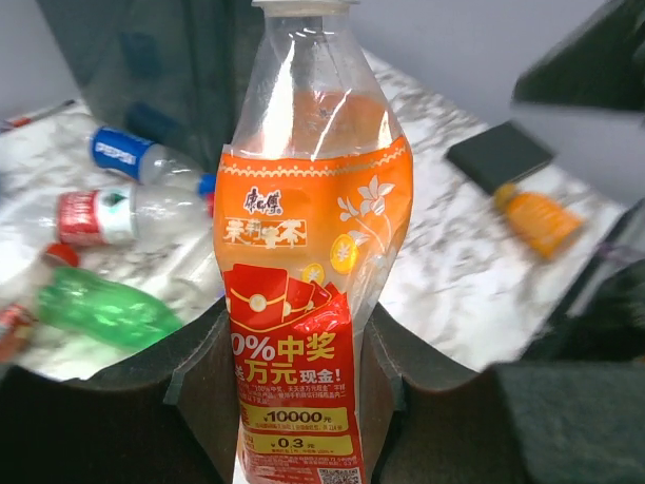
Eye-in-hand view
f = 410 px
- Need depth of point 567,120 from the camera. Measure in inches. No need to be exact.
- 26 inches
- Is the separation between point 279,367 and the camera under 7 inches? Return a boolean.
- true
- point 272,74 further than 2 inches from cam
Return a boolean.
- true
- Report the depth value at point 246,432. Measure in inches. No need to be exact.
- 5 inches
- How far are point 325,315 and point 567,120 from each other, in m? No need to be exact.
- 0.72 meters
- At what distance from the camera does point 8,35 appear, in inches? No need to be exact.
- 22 inches
